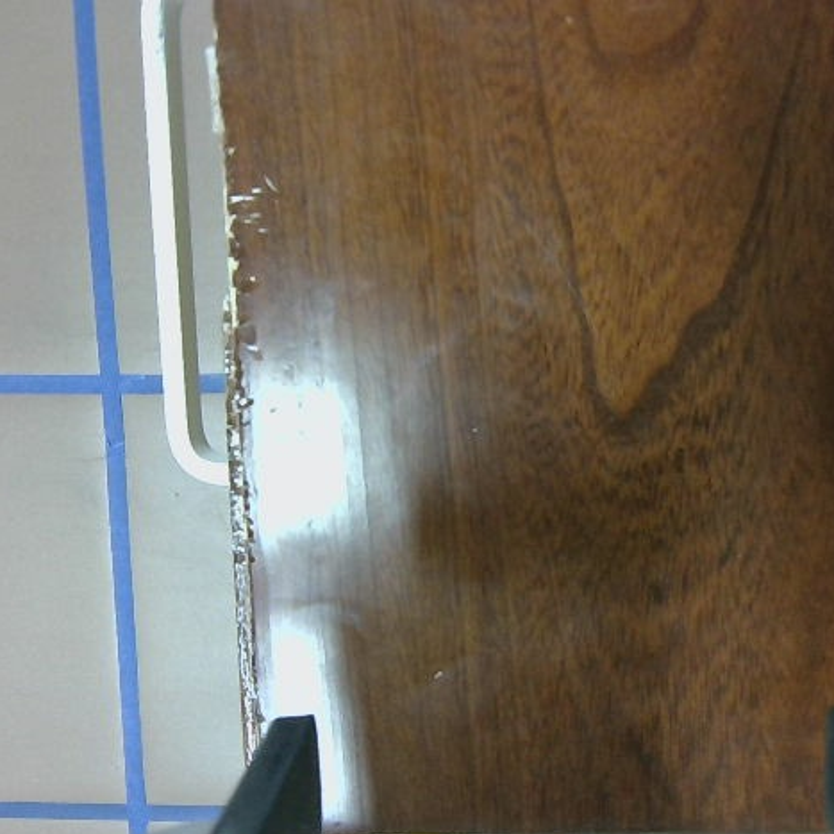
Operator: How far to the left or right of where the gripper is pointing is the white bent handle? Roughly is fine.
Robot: 0.12 metres to the left
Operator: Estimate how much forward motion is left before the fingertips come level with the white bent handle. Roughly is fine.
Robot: 0.12 metres
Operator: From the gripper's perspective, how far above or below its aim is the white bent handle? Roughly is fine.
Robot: 0.04 metres up
